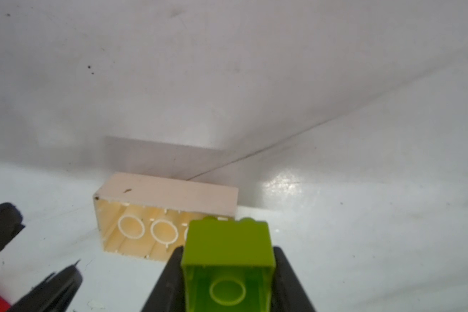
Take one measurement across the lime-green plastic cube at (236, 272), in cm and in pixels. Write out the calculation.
Physical size ≈ 3.0 cm
Edges: (183, 271), (273, 273)
Apparent size = √((273 - 183)² + (273 - 271)²) = 90 px
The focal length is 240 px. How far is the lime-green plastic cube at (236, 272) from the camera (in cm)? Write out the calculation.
Distance from the camera = focal length · physical size / apparent size = 240 · 3.0 / 90 = 8.0 cm
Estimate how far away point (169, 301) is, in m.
0.068
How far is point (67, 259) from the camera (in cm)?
15.8
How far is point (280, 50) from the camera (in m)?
0.098
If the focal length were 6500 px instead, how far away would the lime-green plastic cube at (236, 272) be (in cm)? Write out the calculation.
Distance from the camera = focal length · physical size / apparent size = 6500 · 3.0 / 90 = 216.7 cm
